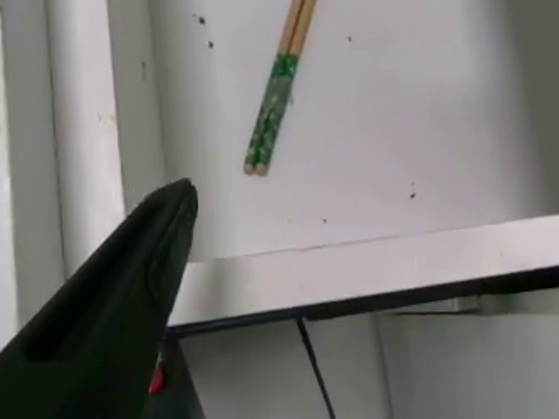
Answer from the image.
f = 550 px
point (321, 134) observed depth ... 322 millimetres
more remote of point (497, 129) and point (536, 324) ... point (497, 129)
camera depth of point (398, 265) ... 169 millimetres
straight-line distance point (321, 134) to point (536, 324) ... 159 millimetres
closest to lens, point (519, 191) or point (412, 406) ... point (519, 191)
distance between point (519, 191) and point (412, 406) ... 256 millimetres
point (187, 56) depth value ... 336 millimetres
